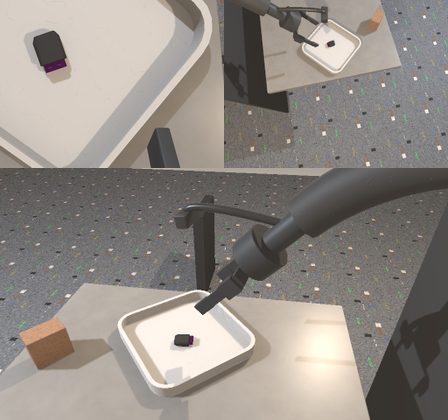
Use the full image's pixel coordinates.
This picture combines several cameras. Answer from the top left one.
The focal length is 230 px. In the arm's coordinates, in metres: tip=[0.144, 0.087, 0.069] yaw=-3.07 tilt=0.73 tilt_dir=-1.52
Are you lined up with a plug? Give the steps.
Plug: pixel (50, 51)
Going straight down, the gripper lands at: (70, 102)
Gap right in the image ~ -0.021 m
Gap up in the image ~ 0.057 m
Image right, in the arm's axes = (cos(yaw), sin(yaw)) = (cos(-3.07), sin(-3.07)) = (-0.997, -0.072)
Image up, in the arm's axes = (-sin(yaw), cos(yaw)) = (0.072, -0.997)
Move = gap right * image right + gap up * image up = -0.021 * (-0.997, -0.072) + 0.057 * (0.072, -0.997) = (0.025, -0.055) m
Goal = tip + move = (0.144, 0.087) + (0.025, -0.055) = (0.169, 0.032) m
Distance to move = sqrt(0.025**2 + (-0.055)**2) = 0.060 m
Lined up (within 0.02 m)? 0.060 >= 0.02, so no
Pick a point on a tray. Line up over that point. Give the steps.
Tray: pixel (79, 97)
Going straight down, the gripper lands at: (70, 102)
Gap right in the image ~ 0.010 m
Gap up in the image ~ 0.005 m
Image right, in the arm's axes = (cos(yaw), sin(yaw)) = (cos(-3.07), sin(-3.07)) = (-0.997, -0.072)
Image up, in the arm's axes = (-sin(yaw), cos(yaw)) = (0.072, -0.997)
Move = gap right * image right + gap up * image up = 0.010 * (-0.997, -0.072) + 0.005 * (0.072, -0.997) = (-0.010, -0.006) m
Goal = tip + move = (0.144, 0.087) + (-0.010, -0.006) = (0.134, 0.081) m
Distance to move = sqrt((-0.010)**2 + (-0.006)**2) = 0.012 m
Lined up before the move (within 0.02 m)? 0.012 < 0.02, so yes
